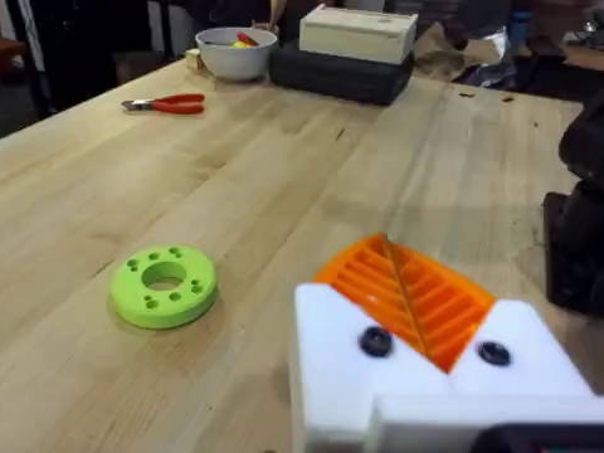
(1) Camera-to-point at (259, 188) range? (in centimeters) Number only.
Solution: 55.3
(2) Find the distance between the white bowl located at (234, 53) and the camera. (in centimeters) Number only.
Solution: 79.6
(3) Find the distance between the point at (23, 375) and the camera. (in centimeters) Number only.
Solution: 32.0
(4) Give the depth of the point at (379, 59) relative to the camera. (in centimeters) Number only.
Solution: 80.4
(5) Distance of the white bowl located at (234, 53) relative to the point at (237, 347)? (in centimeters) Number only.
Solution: 59.7
